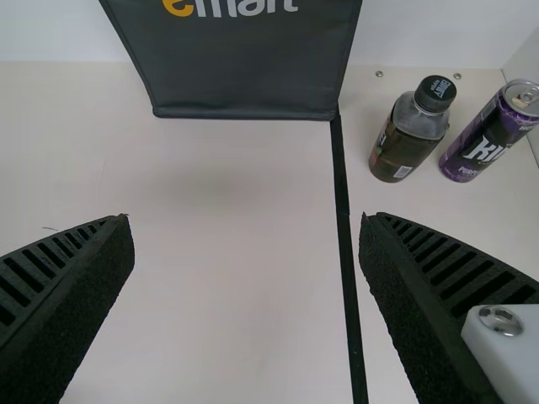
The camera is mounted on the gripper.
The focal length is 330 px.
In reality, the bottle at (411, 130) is 66 mm wide.
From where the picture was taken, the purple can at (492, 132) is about 396 mm away.
